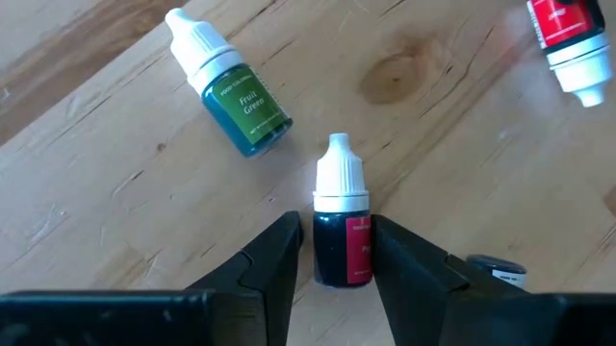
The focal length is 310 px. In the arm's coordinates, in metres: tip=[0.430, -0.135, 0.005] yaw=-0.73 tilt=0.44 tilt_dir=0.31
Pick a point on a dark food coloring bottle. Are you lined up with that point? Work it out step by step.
Dark food coloring bottle: at (342, 235)
Spot straight below the gripper: (338, 229)
Gap right in the picture ≈ -0.006 m
Gap up in the picture ≈ 0.002 m
Picture right, in the arm's axes = (cos(yaw), sin(yaw)) = (cos(-0.73), sin(-0.73)) = (0.745, -0.667)
Picture up, in the arm's axes = (-sin(yaw), cos(yaw)) = (0.667, 0.745)
Move = gap right * picture right + gap up * picture up = -0.006 * (0.745, -0.667) + 0.002 * (0.667, 0.745) = (-0.003, 0.005) m
New position = tip + move = (0.430, -0.135) + (-0.003, 0.005) = (0.427, -0.130) m
Length of the move = sqrt((-0.003)^2 + 0.005^2) = 0.006 m
Lined up (within 0.02 m)? 0.006 < 0.02, so yes
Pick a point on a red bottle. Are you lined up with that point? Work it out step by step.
Red bottle: at (568, 39)
Spot straight below the gripper: (338, 229)
Gap right in the picture ≈ 0.081 m
Gap up in the picture ≈ 0.067 m
Picture right, in the arm's axes = (cos(yaw), sin(yaw)) = (cos(-0.73), sin(-0.73)) = (0.745, -0.667)
Picture up, in the arm's axes = (-sin(yaw), cos(yaw)) = (0.667, 0.745)
Move = gap right * picture right + gap up * picture up = 0.081 * (0.745, -0.667) + 0.067 * (0.667, 0.745) = (0.105, -0.004) m
New position = tip + move = (0.430, -0.135) + (0.105, -0.004) = (0.535, -0.139) m
Length of the move = sqrt(0.105^2 + (-0.004)^2) = 0.105 m
Lined up (within 0.02 m)? 0.105 >= 0.02, so no
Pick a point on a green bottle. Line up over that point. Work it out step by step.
Green bottle: at (236, 96)
Spot straight below the gripper: (338, 229)
Gap right in the picture ≈ -0.035 m
Gap up in the picture ≈ 0.040 m
Picture right, in the arm's axes = (cos(yaw), sin(yaw)) = (cos(-0.73), sin(-0.73)) = (0.745, -0.667)
Picture up, in the arm's axes = (-sin(yaw), cos(yaw)) = (0.667, 0.745)
Move = gap right * picture right + gap up * picture up = -0.035 * (0.745, -0.667) + 0.040 * (0.667, 0.745) = (0.001, 0.053) m
New position = tip + move = (0.430, -0.135) + (0.001, 0.053) = (0.431, -0.082) m
Length of the move = sqrt(0.001^2 + 0.053^2) = 0.053 m
Lined up to begin with (within 0.02 m)? 0.053 >= 0.02, so no
